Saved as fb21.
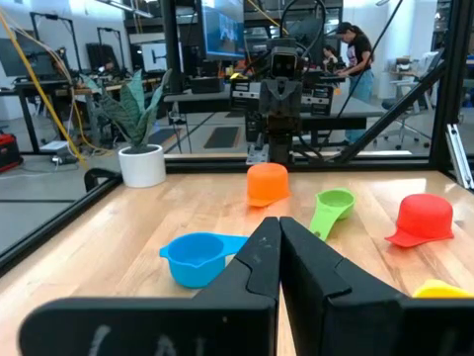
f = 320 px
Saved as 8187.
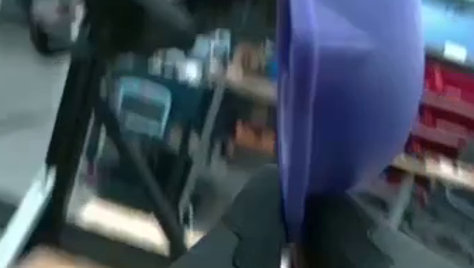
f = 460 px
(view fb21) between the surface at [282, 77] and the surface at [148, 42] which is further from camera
Checking the surface at [282, 77] against the surface at [148, 42], the farther from the camera turns out to be the surface at [148, 42].
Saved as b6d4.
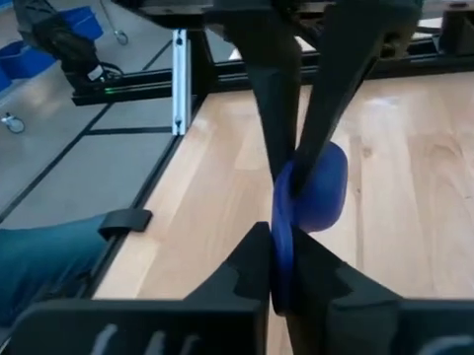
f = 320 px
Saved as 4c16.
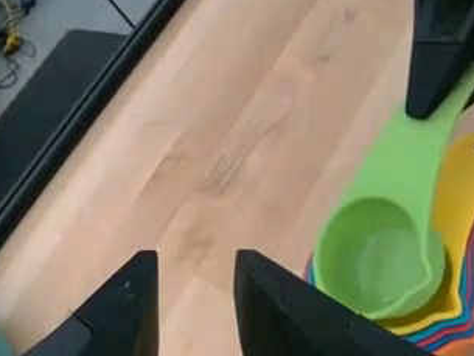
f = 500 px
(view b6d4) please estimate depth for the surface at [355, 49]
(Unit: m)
Seen from the camera, the surface at [355, 49] lies at a depth of 0.108 m.
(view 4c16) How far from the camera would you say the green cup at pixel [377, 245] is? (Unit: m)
From the lens, the green cup at pixel [377, 245] is about 0.280 m away.
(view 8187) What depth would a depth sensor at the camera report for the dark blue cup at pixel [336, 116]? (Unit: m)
By my estimate, the dark blue cup at pixel [336, 116] is 0.078 m from the camera.
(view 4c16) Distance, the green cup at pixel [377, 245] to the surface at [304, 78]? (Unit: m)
The estimated distance from the surface at [304, 78] to the green cup at pixel [377, 245] is 0.215 m.
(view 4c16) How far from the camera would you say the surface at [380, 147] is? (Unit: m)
Seen from the camera, the surface at [380, 147] lies at a depth of 0.268 m.
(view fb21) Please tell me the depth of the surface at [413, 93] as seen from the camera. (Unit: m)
The range from the camera to the surface at [413, 93] is 0.684 m.
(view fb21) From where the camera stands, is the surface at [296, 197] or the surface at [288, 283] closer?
Checking the surface at [296, 197] against the surface at [288, 283], the one with less depth is the surface at [288, 283].
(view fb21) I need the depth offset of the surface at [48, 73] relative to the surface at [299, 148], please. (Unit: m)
The difference in camera distance, the surface at [48, 73] minus the surface at [299, 148], is 3.302 m.
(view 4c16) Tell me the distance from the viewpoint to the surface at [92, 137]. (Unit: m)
From where the picture was taken, the surface at [92, 137] is about 0.515 m away.
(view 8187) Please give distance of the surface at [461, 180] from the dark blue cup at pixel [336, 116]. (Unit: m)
The Euclidean distance from the surface at [461, 180] to the dark blue cup at pixel [336, 116] measures 3.181 m.
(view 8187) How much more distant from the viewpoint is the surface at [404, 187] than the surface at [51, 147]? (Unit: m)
Relative to the camera, the surface at [404, 187] is deeper than the surface at [51, 147] by 2.638 m.
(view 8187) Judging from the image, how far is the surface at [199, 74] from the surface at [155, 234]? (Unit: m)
As the crow flies, the surface at [199, 74] to the surface at [155, 234] is 1.922 m.
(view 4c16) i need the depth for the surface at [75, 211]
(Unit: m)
The depth of the surface at [75, 211] is 0.464 m.
